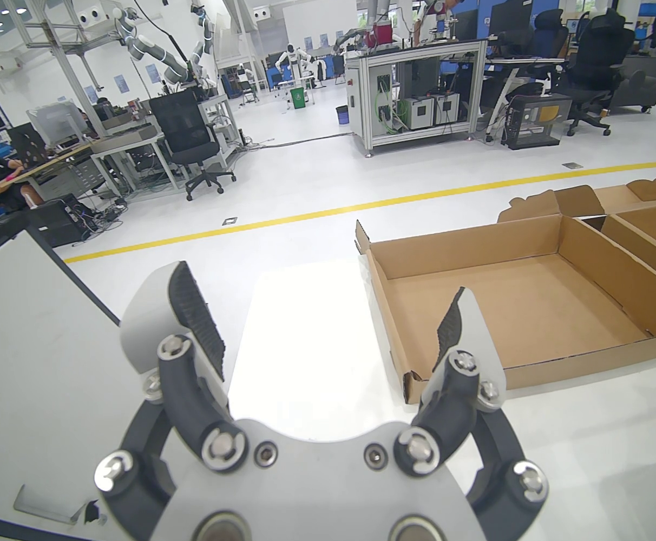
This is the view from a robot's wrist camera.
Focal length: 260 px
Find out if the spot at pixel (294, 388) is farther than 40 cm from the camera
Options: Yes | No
No
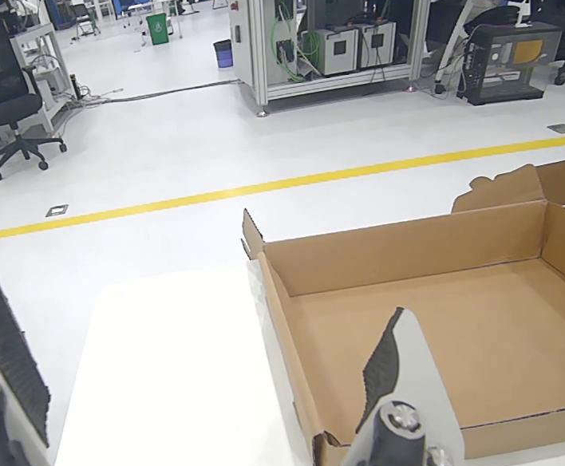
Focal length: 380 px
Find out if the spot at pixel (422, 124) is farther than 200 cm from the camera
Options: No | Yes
Yes
